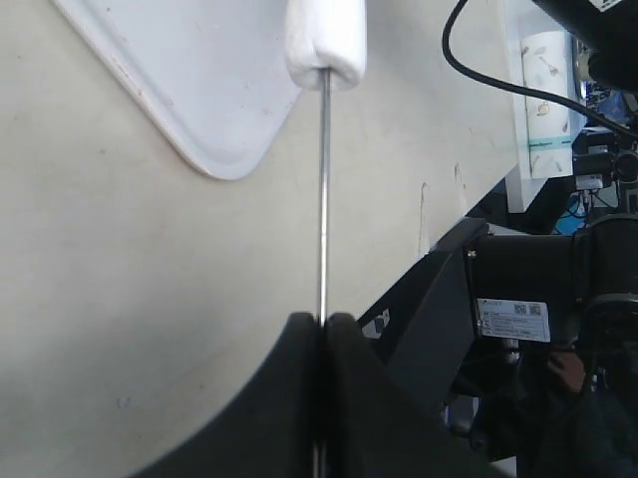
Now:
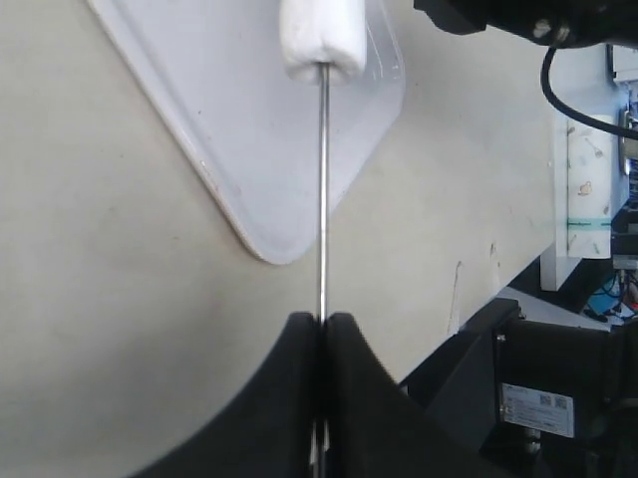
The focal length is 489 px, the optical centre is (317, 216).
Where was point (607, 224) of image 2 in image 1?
[567, 142]
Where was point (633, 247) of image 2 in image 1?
[594, 166]
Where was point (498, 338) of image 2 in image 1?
[469, 254]
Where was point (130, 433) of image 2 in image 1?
[76, 362]
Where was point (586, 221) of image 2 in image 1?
[547, 141]
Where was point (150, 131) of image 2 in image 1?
[50, 27]
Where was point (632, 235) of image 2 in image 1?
[592, 155]
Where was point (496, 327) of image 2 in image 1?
[466, 244]
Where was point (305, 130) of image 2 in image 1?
[240, 37]
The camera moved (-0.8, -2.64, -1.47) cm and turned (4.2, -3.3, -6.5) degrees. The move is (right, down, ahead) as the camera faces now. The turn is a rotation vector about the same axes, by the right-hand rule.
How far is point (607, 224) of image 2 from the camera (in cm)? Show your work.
Same point in image 1: (567, 142)
Lens distortion: small
With the camera's turn undone = (567, 142) rotated by (-4.2, 3.3, 6.5) degrees = (607, 208)
Parallax in y = 208 - 224 = -16 px
Pixels from centre = 208 - 216 = -8 px
Depth = (focal length * move down - pixels from centre * move ahead) / parallax = (489 * (-2.64) - (-8) * (-1.47)) / (-16) = (-1290.96 - 11.76) / (-16) = -1302.72 / (-16) = 81.4 cm
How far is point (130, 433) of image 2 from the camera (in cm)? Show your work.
Same point in image 1: (76, 362)
Lens distortion: small
With the camera's turn undone = (76, 362) rotated by (-4.2, 3.3, 6.5) degrees = (88, 370)
Parallax in y = 370 - 433 = -63 px
Pixels from centre = 370 - 216 = 154 px
Depth = (focal length * move down - pixels from centre * move ahead) / parallax = (489 * (-2.64) - 154 * (-1.47)) / (-63) = (-1290.96 - (-226.38)) / (-63) = -1064.58 / (-63) = 16.9 cm
